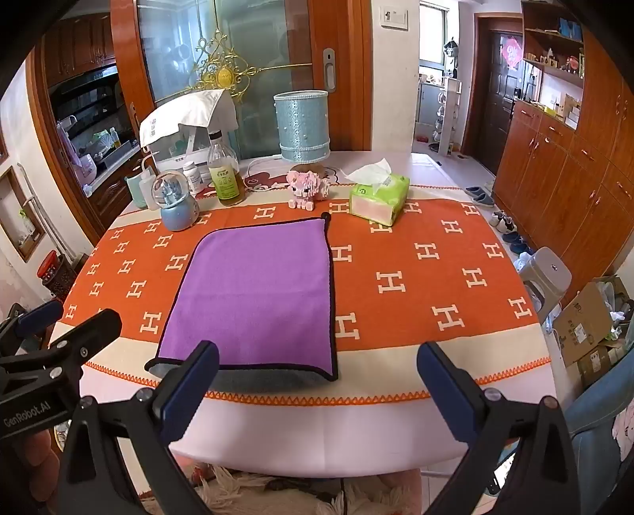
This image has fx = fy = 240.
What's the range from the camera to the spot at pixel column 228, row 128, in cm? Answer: 68
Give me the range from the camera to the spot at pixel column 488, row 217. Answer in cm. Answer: 163
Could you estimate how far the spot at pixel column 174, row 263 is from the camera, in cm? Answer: 46
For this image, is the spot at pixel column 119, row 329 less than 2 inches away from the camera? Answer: No
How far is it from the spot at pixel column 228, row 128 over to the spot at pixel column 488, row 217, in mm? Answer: 1981
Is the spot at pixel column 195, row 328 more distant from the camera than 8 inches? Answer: Yes
